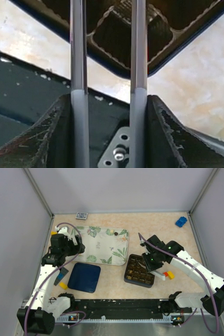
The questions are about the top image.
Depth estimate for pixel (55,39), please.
12.4 inches
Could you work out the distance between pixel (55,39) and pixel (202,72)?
5.1 inches
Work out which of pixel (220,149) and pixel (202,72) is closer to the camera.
pixel (202,72)
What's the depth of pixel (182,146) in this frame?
3.7 inches
